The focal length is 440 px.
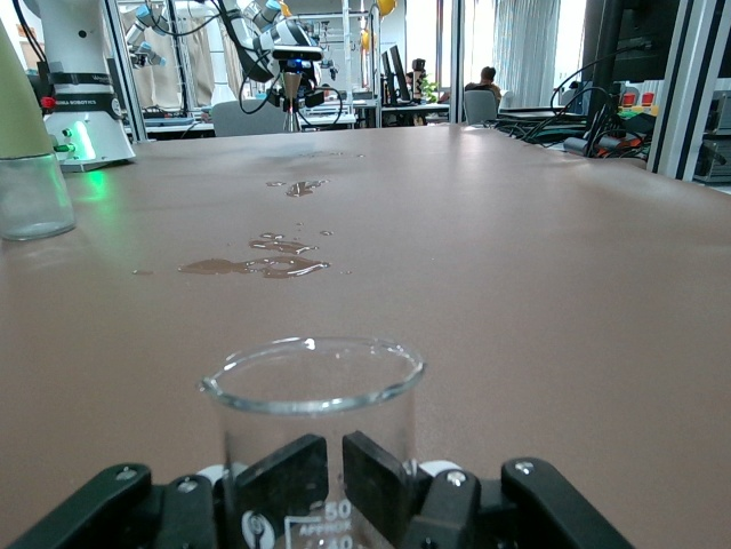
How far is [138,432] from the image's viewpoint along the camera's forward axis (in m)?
0.193

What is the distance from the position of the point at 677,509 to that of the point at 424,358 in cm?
12.1

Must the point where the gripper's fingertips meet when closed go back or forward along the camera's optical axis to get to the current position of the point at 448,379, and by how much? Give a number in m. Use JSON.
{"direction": "forward", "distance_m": 0.055}

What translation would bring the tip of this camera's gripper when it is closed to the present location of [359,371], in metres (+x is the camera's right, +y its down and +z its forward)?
(0.006, -0.012, 0.060)

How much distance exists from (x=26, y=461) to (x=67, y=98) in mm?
975

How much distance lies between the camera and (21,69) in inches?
17.55

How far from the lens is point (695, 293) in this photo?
0.291m

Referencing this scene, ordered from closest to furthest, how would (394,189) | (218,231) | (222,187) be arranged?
(218,231) → (394,189) → (222,187)

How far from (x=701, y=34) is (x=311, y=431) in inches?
25.51

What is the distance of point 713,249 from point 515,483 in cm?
36.7

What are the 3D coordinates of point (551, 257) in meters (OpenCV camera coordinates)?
(0.149, -0.015, 0.359)

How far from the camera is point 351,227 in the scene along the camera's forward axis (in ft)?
1.543

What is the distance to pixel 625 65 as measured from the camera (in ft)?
3.424

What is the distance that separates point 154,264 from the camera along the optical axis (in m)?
0.386

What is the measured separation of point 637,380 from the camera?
0.210m

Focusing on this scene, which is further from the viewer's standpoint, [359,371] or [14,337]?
[14,337]

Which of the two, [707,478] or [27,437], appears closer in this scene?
[707,478]

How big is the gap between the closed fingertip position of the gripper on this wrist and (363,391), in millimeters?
44

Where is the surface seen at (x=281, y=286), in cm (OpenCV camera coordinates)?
(-6.5, 0.8, 33.3)

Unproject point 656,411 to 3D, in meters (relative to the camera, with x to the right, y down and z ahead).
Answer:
(0.125, 0.059, 0.190)

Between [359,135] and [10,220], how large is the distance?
1085 millimetres

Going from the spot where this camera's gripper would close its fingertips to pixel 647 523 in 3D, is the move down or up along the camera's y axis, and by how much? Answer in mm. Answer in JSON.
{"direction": "down", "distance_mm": 21}

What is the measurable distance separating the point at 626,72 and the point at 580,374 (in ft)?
3.650

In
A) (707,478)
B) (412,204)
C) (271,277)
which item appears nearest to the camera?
(707,478)

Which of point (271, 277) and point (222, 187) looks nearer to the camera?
point (271, 277)

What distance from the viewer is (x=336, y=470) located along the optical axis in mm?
99

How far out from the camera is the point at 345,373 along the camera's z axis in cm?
22.0
